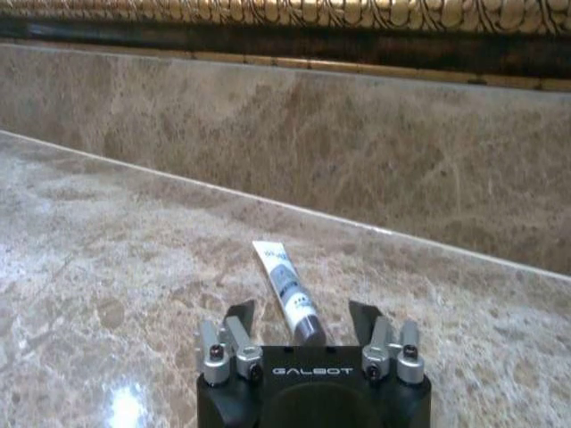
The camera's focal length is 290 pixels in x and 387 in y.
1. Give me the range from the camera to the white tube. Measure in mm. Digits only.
250
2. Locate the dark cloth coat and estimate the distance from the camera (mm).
not in this picture
